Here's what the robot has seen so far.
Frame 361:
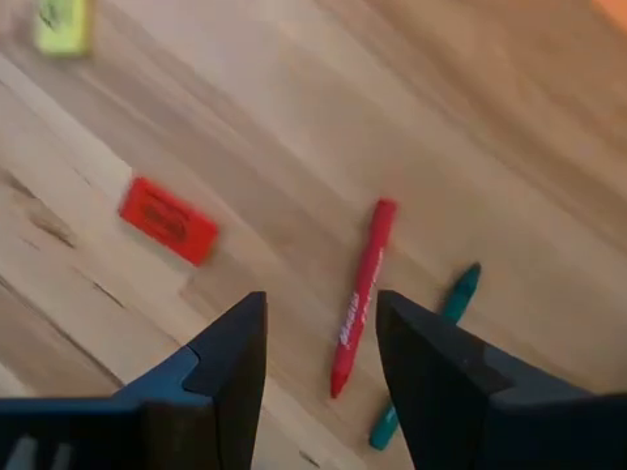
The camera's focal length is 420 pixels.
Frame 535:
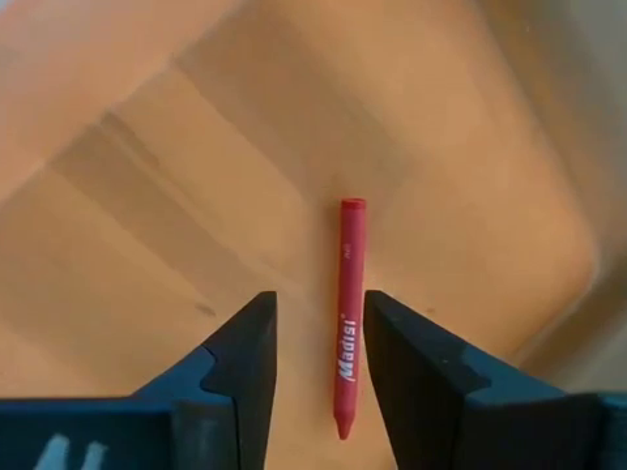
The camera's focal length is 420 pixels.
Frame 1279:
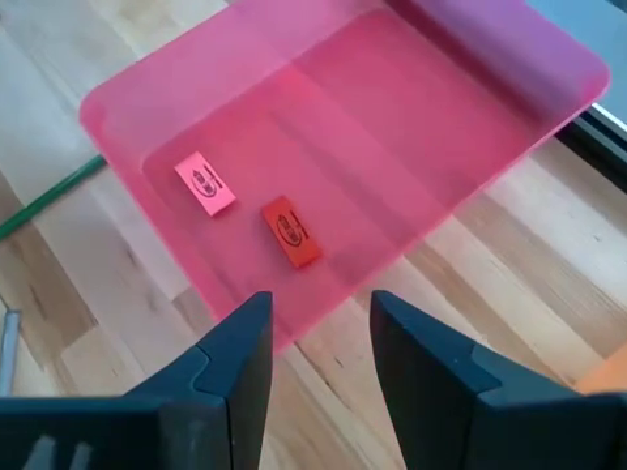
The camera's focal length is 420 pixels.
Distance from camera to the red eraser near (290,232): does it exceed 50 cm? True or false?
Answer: false
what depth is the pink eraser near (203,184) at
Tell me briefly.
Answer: The pink eraser near (203,184) sits 28.7 cm from the camera.
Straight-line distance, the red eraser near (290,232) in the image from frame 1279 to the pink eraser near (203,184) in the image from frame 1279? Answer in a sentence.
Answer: As the crow flies, the red eraser near (290,232) in the image from frame 1279 to the pink eraser near (203,184) in the image from frame 1279 is 7.0 cm.
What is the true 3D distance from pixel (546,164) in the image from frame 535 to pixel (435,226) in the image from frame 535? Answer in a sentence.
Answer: As the crow flies, pixel (546,164) in the image from frame 535 to pixel (435,226) in the image from frame 535 is 5.0 cm.
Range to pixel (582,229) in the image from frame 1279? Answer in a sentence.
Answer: The z-distance from the camera to pixel (582,229) in the image from frame 1279 is 28.7 cm.
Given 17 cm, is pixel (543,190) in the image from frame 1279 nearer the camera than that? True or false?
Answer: false
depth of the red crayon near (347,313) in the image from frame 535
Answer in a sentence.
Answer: The depth of the red crayon near (347,313) in the image from frame 535 is 14.5 cm.
